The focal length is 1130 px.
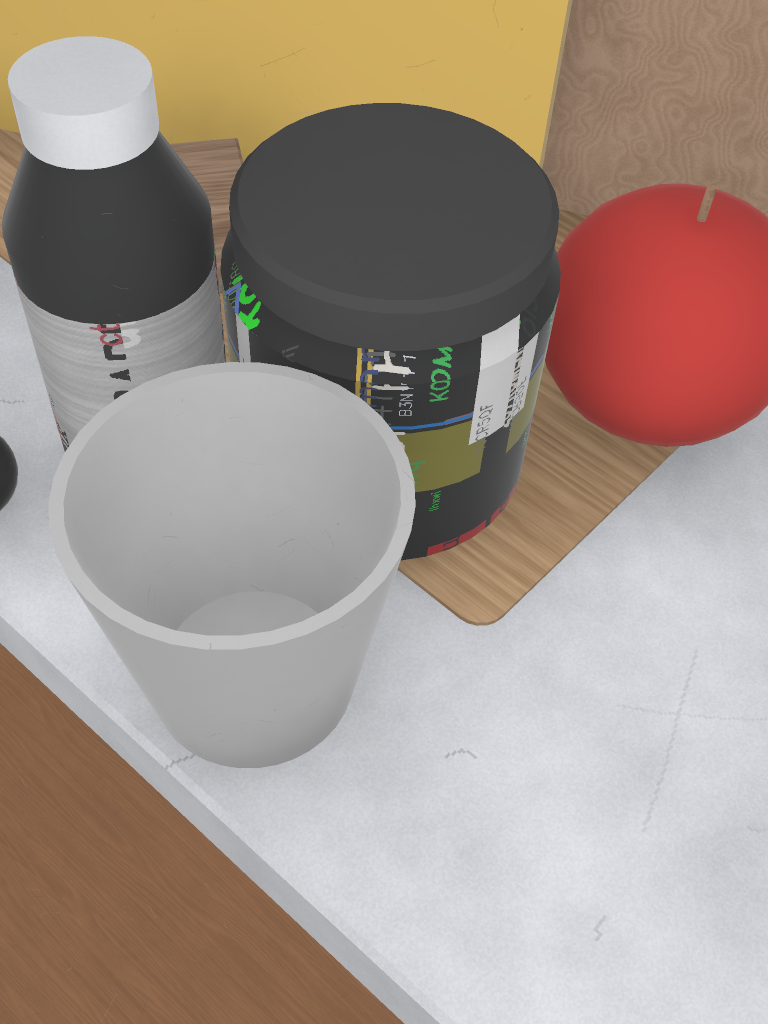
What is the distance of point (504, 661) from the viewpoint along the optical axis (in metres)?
0.297

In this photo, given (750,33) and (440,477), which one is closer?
(440,477)

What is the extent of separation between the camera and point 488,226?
0.833 ft

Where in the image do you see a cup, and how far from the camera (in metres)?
(236, 549), 0.290 metres

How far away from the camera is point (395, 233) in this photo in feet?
0.823

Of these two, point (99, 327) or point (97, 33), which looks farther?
point (97, 33)

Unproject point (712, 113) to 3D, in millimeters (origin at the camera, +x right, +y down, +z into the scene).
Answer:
(102, -124, 351)

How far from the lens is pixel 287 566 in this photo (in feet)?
0.962

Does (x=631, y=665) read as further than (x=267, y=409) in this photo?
Yes

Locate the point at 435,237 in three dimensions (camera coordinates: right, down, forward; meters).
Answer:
(0.011, -0.061, 0.251)

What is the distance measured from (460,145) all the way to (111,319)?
0.093 m

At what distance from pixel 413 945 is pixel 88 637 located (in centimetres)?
11.5

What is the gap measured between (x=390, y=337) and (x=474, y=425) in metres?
0.037

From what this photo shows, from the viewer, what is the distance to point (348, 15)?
346mm

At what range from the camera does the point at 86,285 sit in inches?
9.98

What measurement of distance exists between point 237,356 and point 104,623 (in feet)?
0.274

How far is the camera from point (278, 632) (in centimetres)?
21.1

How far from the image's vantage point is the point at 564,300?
30.8 cm
